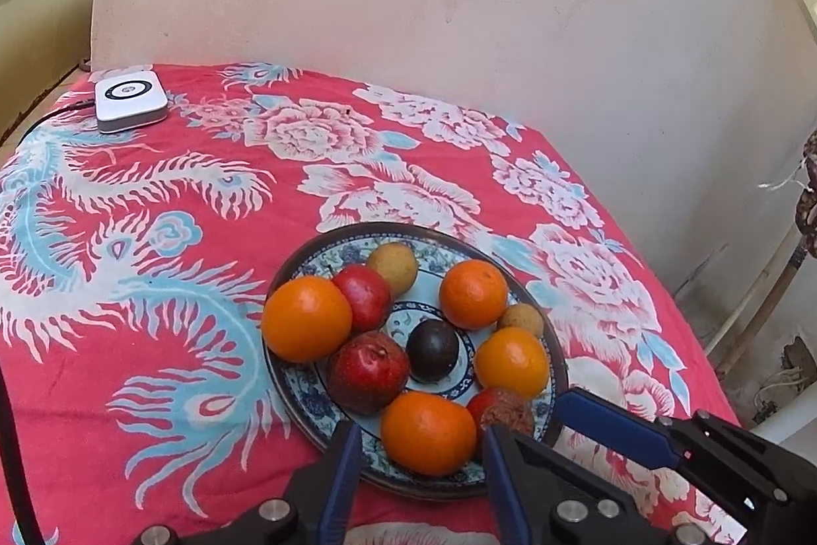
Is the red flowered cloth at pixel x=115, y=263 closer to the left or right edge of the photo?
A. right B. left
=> B
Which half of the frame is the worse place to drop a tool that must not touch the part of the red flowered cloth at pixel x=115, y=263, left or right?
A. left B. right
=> A
